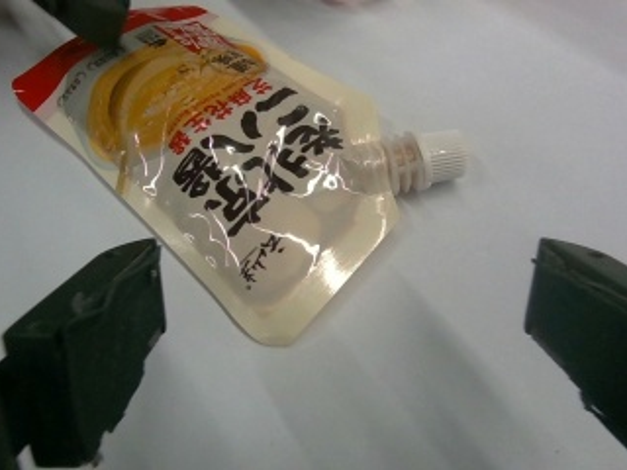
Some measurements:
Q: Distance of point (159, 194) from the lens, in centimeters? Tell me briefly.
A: Roughly 14.7 centimeters.
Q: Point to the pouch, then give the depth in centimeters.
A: (230, 187), 14.0 centimeters
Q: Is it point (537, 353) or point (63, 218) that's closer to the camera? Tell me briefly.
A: Going with point (537, 353).
